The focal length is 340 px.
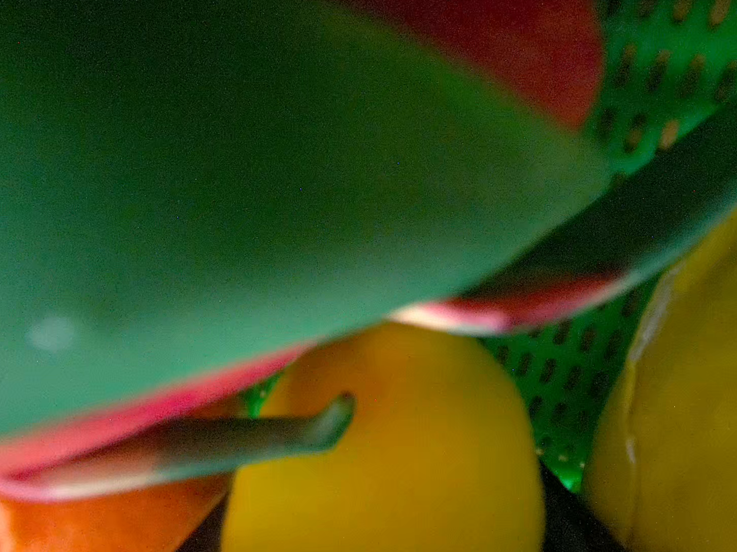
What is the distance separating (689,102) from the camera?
0.066 m

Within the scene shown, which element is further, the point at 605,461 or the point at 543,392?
the point at 543,392

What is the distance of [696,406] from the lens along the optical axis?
0.185 ft

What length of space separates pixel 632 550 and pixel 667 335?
41 millimetres

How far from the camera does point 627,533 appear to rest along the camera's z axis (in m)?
0.065

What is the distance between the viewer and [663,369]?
63mm

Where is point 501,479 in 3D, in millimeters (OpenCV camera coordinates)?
(26, 37, 65)

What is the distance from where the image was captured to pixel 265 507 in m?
0.062

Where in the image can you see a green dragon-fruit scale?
(210, 160)

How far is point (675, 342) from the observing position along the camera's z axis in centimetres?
6.2

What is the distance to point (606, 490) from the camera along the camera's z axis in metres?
0.071

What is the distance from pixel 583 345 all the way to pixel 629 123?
2.03 inches

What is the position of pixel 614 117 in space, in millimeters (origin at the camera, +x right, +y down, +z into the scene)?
(54, -32, 71)

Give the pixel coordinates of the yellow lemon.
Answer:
[385,477]

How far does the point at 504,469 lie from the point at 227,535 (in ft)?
0.179

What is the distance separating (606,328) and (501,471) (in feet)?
0.154

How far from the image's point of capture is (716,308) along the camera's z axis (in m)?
0.057
